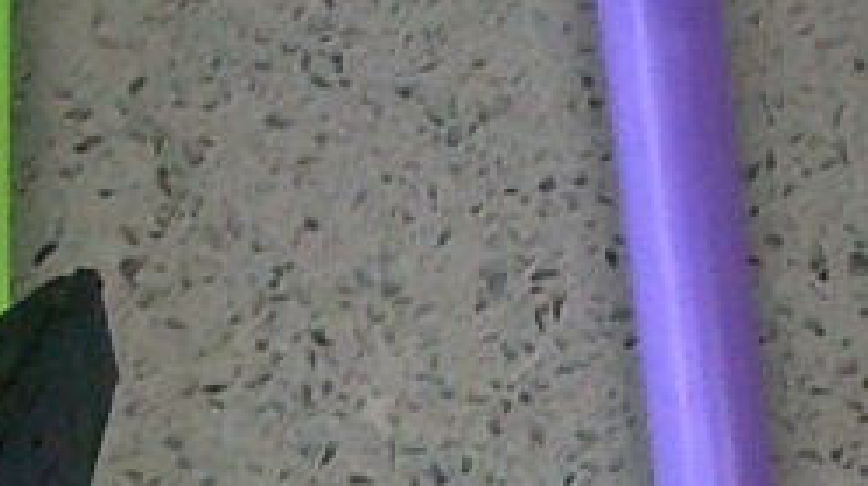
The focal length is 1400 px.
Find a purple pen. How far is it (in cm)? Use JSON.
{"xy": [670, 117], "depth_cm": 17.4}
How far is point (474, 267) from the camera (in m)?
0.183
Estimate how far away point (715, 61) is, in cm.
17.5
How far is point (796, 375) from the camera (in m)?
0.187
